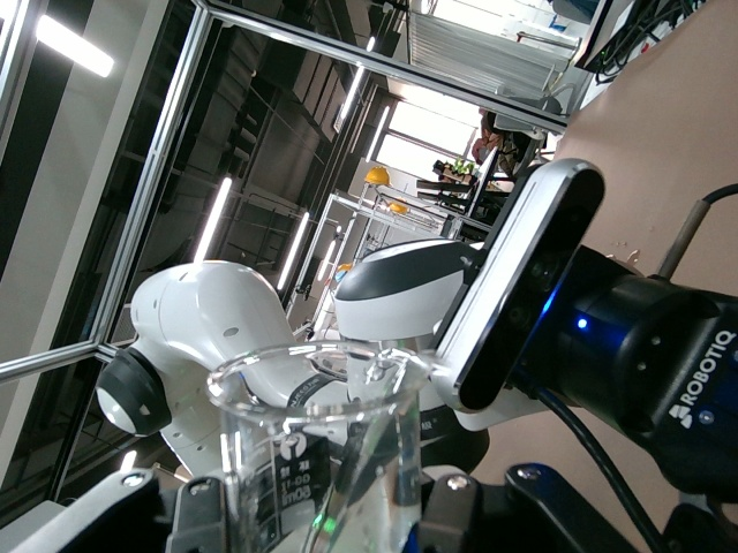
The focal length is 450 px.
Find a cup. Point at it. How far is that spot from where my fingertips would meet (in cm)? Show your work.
Where the fingertips would meet: pixel (342, 440), depth ≈ 16.4 cm
Cup: pixel (321, 434), depth ≈ 9.6 cm
Ahead = object depth - fingertip depth = 9.6 - 16.4 = -6.8 cm
Right of the fingertips ≈ 0.0 cm
Down from the fingertips ≈ -2.6 cm
Distance = √(ahead² + right² + down²) = √((-6.8)² + 0.0² + (-2.6)²) = 7.3 cm
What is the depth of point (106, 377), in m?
0.440
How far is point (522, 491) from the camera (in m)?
0.097
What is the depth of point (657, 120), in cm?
67.6
